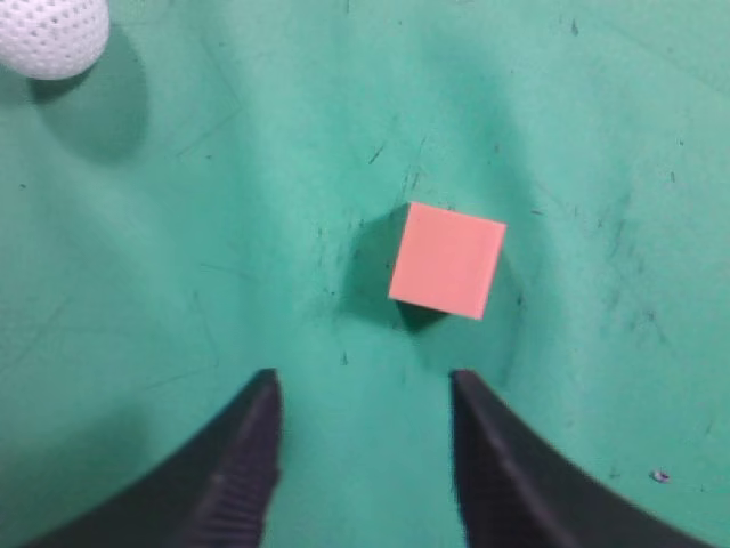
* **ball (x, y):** (x=51, y=34)
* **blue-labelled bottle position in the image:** No blue-labelled bottle in view
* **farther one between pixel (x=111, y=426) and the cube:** Pixel (x=111, y=426)
